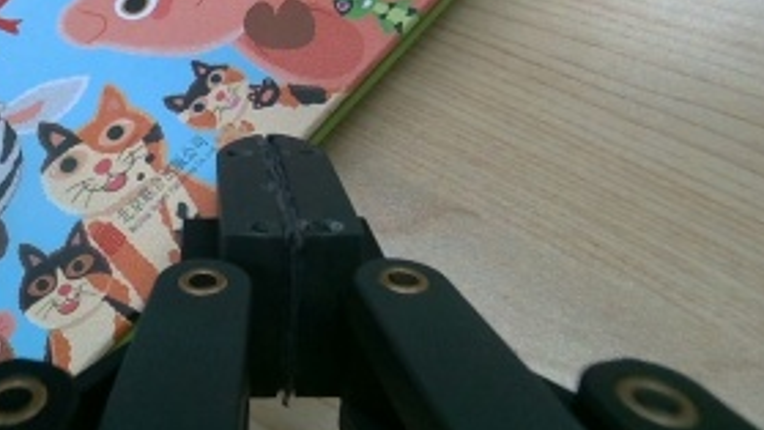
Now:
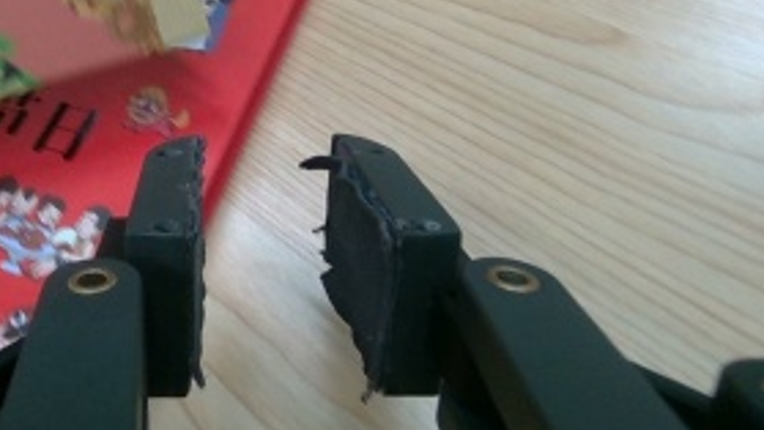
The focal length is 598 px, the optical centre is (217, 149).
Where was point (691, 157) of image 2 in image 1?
out of view
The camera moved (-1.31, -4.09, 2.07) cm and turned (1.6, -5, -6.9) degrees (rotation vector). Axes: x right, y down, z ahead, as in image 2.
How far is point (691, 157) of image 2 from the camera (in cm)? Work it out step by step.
Match in image 1: out of view, so can't triangulate
Depth ≈ 12.6 cm
